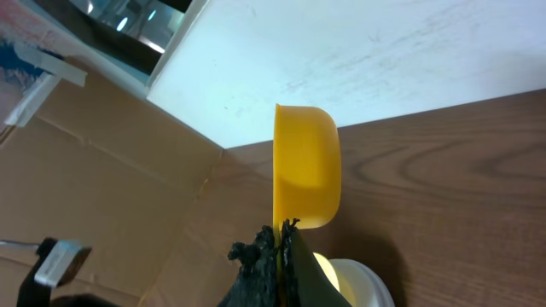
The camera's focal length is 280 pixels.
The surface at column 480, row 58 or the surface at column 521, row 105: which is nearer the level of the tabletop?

the surface at column 521, row 105

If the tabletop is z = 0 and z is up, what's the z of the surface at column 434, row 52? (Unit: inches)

4.2 inches

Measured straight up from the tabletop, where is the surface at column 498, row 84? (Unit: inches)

0.9 inches

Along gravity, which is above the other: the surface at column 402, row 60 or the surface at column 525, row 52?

the surface at column 402, row 60

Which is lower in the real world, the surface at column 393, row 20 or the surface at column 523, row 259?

the surface at column 523, row 259

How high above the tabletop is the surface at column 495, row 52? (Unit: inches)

2.9 inches

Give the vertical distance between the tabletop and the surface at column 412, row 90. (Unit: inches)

2.0 inches

